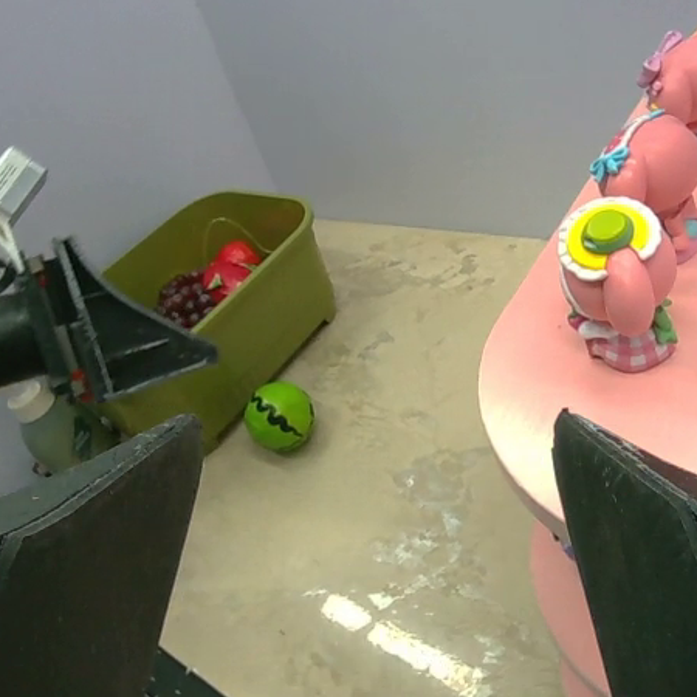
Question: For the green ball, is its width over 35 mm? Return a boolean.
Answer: true

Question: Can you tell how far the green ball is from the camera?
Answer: 697 mm

